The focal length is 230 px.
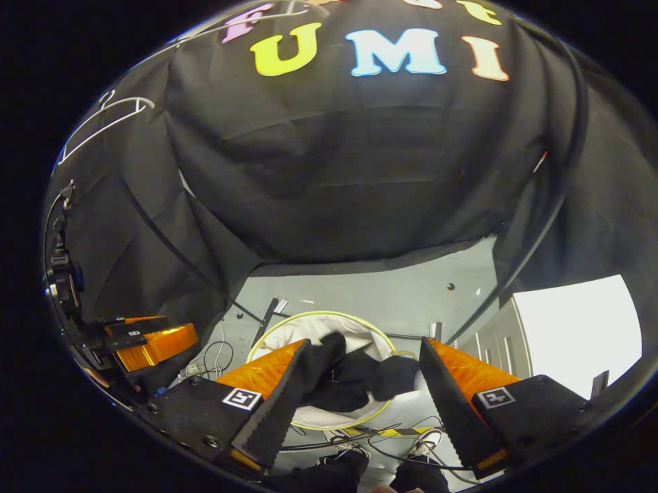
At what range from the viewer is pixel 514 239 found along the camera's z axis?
2.671 feet

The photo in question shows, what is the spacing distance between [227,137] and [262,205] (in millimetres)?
383

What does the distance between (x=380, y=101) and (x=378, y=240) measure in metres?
0.712

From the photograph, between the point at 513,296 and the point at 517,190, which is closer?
the point at 513,296

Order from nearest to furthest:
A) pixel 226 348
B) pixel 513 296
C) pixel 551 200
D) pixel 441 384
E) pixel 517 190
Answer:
1. pixel 441 384
2. pixel 513 296
3. pixel 551 200
4. pixel 517 190
5. pixel 226 348

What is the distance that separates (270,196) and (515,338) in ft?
3.227

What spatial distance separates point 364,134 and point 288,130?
0.272 metres

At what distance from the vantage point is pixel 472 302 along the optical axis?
815 millimetres

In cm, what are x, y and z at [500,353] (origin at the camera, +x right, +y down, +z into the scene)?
(35.1, 26.3, 30.3)

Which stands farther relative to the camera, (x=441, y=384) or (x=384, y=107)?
(x=384, y=107)

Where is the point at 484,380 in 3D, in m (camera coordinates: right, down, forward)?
(0.069, 0.073, 0.065)

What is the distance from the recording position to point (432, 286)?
37.20 inches

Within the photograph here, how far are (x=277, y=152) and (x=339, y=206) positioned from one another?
0.365 meters

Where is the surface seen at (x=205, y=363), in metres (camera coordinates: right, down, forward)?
(-0.662, 0.644, 0.824)

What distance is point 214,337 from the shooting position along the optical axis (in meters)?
0.942

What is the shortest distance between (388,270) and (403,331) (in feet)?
1.210

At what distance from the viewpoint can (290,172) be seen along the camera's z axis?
809 millimetres

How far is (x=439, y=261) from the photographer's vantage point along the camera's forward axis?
104.3 centimetres

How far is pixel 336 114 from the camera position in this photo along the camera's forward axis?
62.1 cm

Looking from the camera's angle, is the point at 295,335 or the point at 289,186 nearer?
the point at 295,335

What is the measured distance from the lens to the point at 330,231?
1.029 m

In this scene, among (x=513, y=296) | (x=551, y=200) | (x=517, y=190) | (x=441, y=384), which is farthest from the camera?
(x=517, y=190)

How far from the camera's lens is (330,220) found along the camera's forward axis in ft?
3.205
